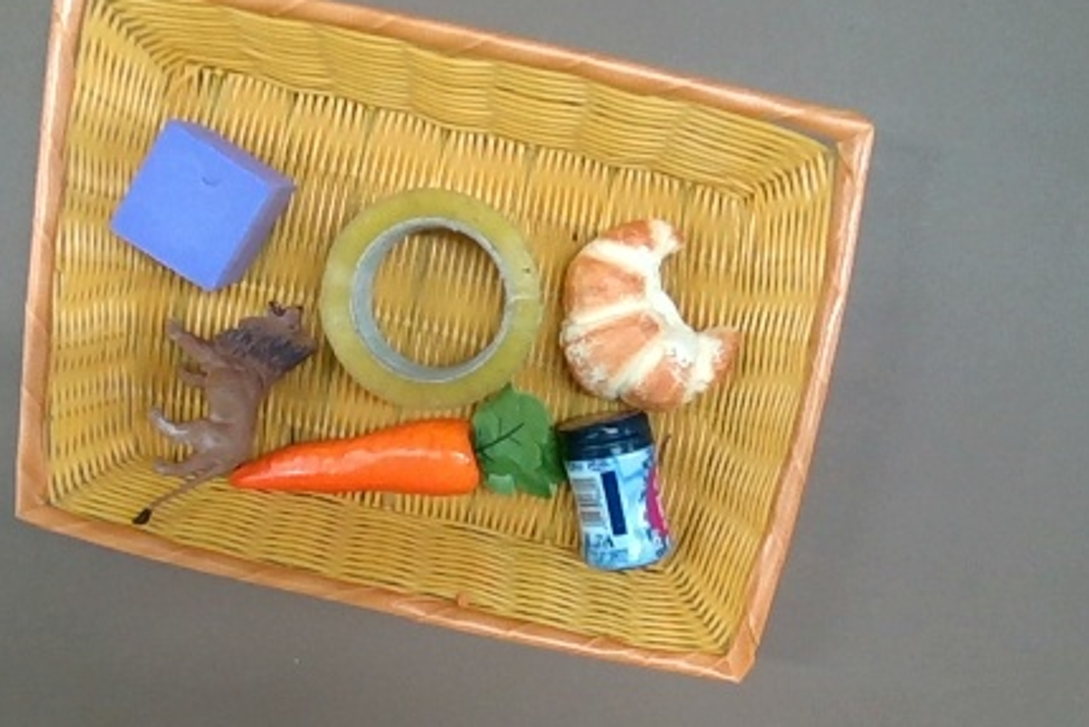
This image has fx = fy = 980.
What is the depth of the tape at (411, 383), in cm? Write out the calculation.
Actual size ≈ 11.0 cm
Opposite edges: (322, 300), (540, 300)
Apparent size = 540 - 322 = 218 px
Distance from the camera = focal length * actual size / apparent size = 980 * 11.0 / 218 = 49.4 cm
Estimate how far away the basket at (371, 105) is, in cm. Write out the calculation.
Actual size ≈ 39.2 cm
Opposite edges: (35, 240), (821, 403)
Apparent size = sqrt((821 - 35)^2 + (403 - 240)^2) = 803 px
Distance from the camera = focal length * actual size / apparent size = 980 * 39.2 / 803 = 47.8 cm
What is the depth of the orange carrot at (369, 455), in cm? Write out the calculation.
Actual size ≈ 11.8 cm
Opposite edges: (267, 455), (474, 455)
Apparent size = 474 - 267 = 207 px
Distance from the camera = focal length * actual size / apparent size = 980 * 11.8 / 207 = 55.9 cm
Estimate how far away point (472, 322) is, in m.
0.543
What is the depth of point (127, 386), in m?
0.551
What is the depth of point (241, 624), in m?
0.581
